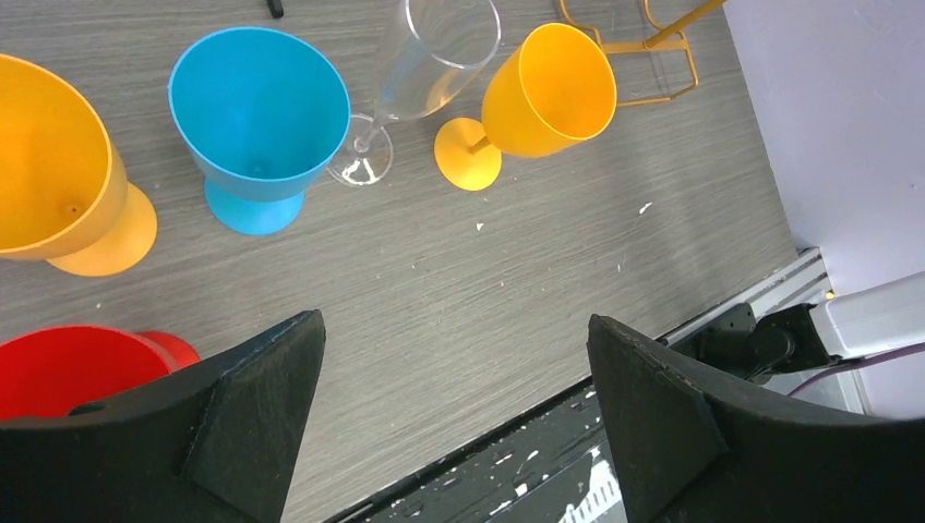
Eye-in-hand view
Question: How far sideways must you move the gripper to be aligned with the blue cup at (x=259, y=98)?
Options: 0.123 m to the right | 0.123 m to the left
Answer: 0.123 m to the left

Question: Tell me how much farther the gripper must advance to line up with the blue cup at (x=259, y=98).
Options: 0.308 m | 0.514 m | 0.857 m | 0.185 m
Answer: 0.185 m

